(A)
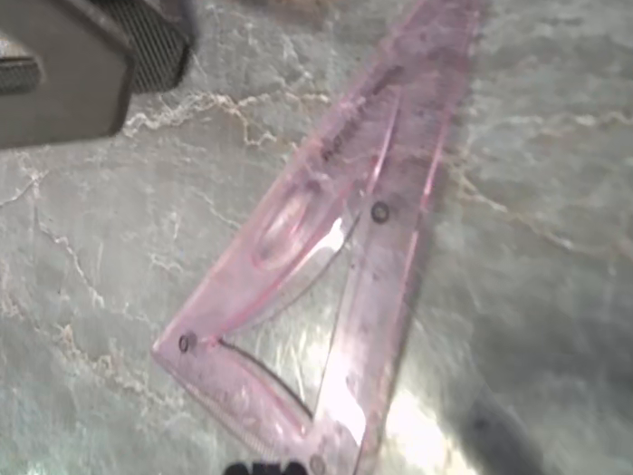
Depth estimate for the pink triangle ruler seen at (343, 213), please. 13.1 centimetres
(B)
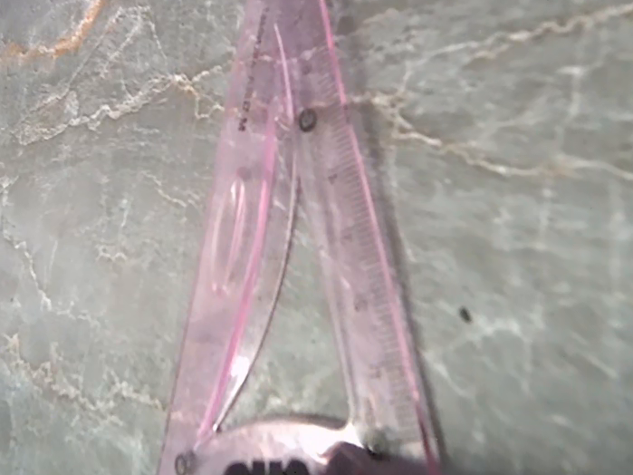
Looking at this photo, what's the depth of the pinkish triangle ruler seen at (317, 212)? 11.3 centimetres
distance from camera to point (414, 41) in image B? 10.3 centimetres
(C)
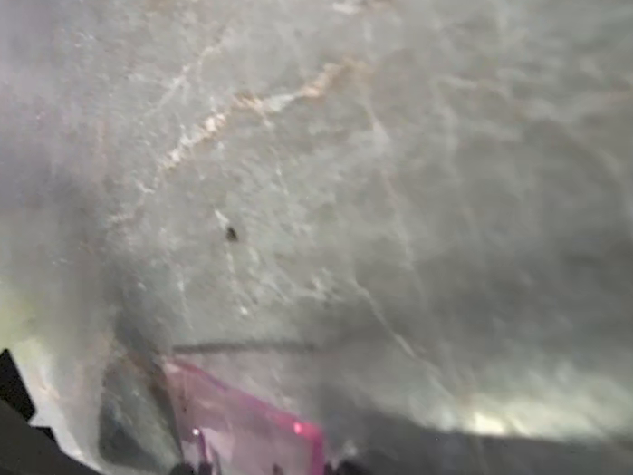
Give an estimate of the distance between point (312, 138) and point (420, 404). 3.9 centimetres
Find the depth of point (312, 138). 9.5 centimetres
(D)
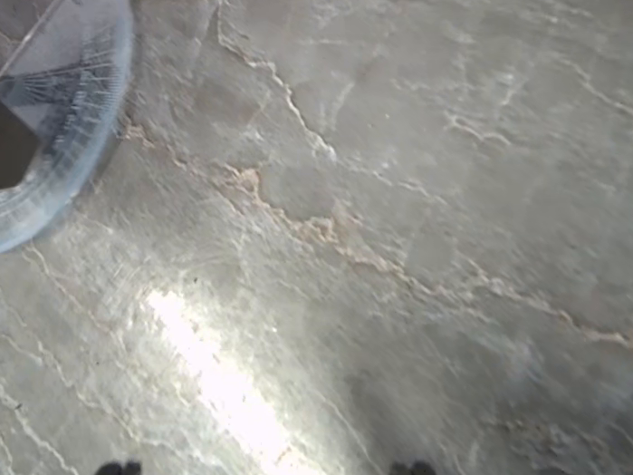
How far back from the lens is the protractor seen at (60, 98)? 17.9 centimetres
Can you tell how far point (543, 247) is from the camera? 13.5 centimetres
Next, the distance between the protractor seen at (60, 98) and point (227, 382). 9.6 centimetres
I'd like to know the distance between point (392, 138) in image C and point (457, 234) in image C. 1.5 centimetres
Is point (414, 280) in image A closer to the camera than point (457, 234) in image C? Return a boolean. false
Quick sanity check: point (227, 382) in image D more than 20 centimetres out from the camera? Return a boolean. false
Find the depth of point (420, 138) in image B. 10.1 centimetres
